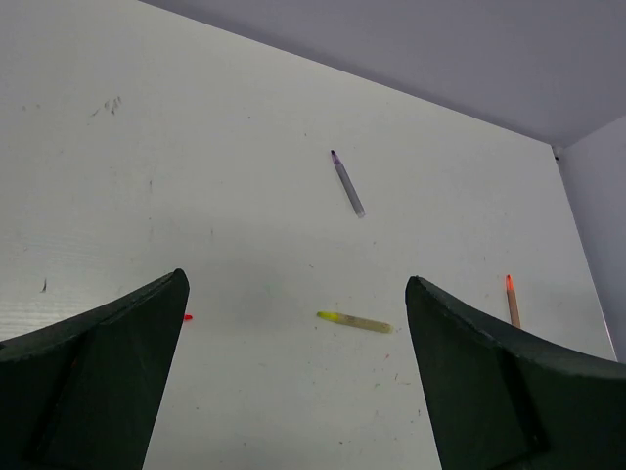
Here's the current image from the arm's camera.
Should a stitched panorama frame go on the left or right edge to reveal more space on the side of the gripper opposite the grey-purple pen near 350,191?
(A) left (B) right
A
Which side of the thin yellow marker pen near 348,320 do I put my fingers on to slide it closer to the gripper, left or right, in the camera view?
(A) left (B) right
B
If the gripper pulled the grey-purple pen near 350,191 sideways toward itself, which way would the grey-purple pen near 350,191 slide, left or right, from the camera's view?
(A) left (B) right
A
